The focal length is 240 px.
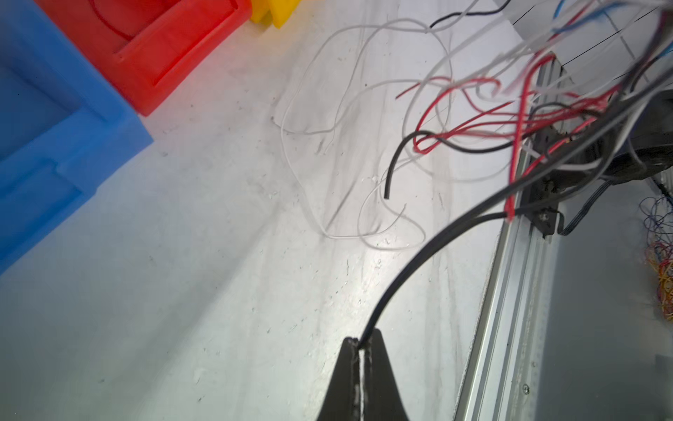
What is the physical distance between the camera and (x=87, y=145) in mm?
109

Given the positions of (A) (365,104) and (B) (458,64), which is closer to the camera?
(A) (365,104)

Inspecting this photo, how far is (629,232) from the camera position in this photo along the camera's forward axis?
0.51 meters

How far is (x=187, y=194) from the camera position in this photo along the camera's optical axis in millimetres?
169

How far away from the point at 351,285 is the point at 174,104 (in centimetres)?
19.4

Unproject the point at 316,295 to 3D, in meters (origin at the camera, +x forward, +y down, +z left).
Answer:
(0.196, 0.065, 0.026)

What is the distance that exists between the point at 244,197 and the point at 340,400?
15.7 cm

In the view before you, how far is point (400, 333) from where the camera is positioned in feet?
0.73

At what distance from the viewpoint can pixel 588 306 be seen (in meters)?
0.38

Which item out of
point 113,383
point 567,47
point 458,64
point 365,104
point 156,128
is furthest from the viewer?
point 567,47

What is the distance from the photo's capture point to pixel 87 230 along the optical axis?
5.64 inches

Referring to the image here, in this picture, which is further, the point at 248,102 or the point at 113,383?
the point at 248,102

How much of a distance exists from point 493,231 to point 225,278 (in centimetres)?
31.5

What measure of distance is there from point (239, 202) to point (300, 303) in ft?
0.29

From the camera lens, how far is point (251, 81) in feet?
0.67

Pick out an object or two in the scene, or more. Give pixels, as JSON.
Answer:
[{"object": "thin curled strand", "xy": [109, 26]}]

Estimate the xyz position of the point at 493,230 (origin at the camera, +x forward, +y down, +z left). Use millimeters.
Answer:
(312, 23, -190)

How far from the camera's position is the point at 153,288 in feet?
0.50
